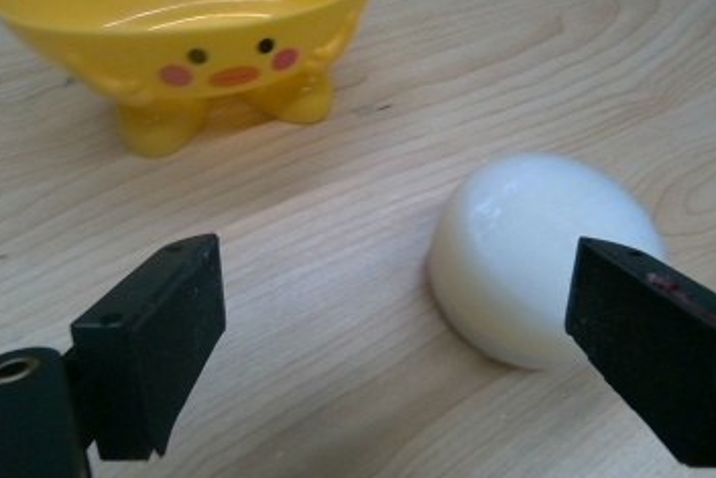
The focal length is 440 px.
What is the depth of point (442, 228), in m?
0.135
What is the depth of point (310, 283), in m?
0.149
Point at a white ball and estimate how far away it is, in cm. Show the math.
Pixel: (535, 200)
Edges: (468, 341), (600, 173)
Apparent span = sqrt((600 - 468)^2 + (341 - 173)^2) = 214 px
Real span: about 6.7 cm
Distance = focal length * real span / apparent span = 440 * 6.7 / 214 = 13.8 cm
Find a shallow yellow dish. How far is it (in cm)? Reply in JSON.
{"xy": [167, 47], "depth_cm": 12.7}
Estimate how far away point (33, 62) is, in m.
0.192
